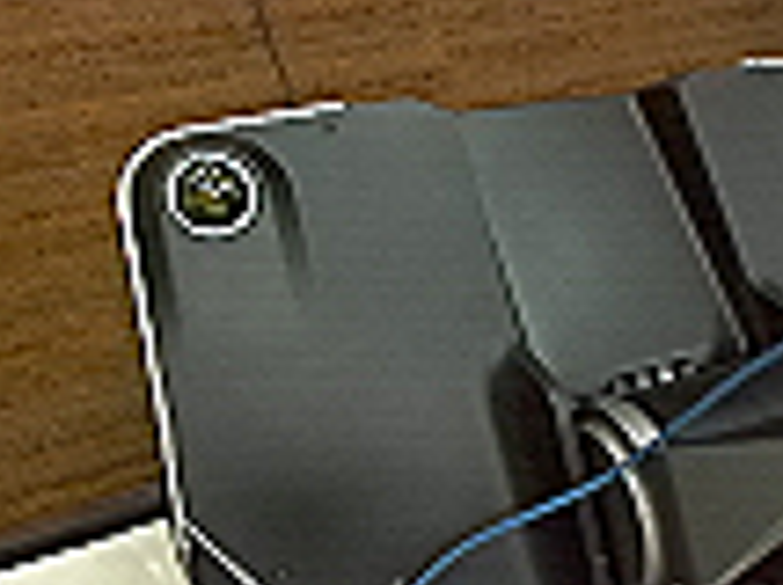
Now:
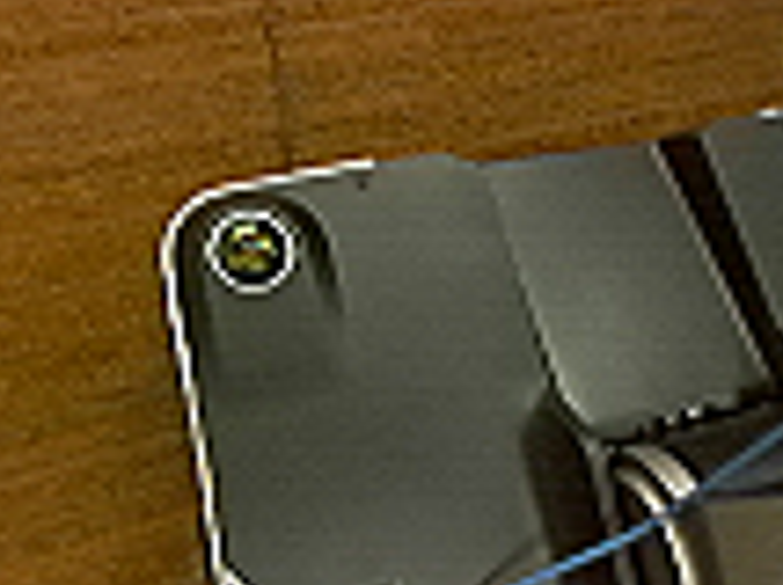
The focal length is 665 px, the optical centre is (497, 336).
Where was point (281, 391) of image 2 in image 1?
[242, 339]
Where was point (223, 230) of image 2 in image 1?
[180, 172]
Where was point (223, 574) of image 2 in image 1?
[182, 523]
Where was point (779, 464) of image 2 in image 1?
[741, 413]
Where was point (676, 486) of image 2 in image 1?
[639, 435]
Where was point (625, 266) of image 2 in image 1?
[599, 220]
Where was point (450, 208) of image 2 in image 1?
[419, 155]
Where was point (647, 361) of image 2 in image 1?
[619, 317]
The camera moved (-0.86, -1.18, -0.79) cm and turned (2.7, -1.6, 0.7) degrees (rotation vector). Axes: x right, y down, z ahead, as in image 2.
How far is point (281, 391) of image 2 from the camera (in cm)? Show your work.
In image 1: (242, 339)
Lens distortion: small
Corrected for the turn = (242, 339) rotated by (-2.7, 1.6, -0.7) degrees = (263, 373)
Disparity in x = 263 - 281 = -18 px
Pixels from centre = 263 - 497 = -234 px
Depth = (focal length · move right - pixels from centre · move ahead) / disparity = (665 · (-0.86) - (-234) · (-0.79)) / (-18) = (-571.9 - 184.86) / (-18) = -756.76 / (-18) = 42.0 cm
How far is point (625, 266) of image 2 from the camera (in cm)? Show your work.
In image 1: (599, 220)
Lens distortion: small
Corrected for the turn = (599, 220) rotated by (-2.7, 1.6, -0.7) degrees = (616, 250)
Disparity in y = 250 - 266 = -16 px
Pixels from centre = 250 - 336 = -86 px
Depth = (focal length · move down - pixels from centre · move ahead) / disparity = (665 · (-1.18) - (-86) · (-0.79)) / (-16) = (-784.7 - 67.94) / (-16) = -852.64 / (-16) = 53.3 cm
